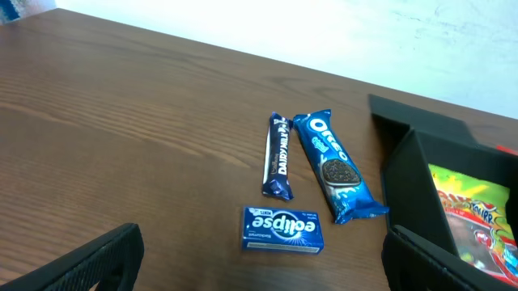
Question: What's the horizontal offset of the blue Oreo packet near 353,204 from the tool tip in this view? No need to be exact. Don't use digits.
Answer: Ten centimetres to the right

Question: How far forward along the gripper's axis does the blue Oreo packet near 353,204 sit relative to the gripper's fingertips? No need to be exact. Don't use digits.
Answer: Fifteen centimetres

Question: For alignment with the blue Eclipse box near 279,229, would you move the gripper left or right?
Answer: Right

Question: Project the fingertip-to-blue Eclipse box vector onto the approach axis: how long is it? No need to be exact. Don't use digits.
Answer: Twelve centimetres

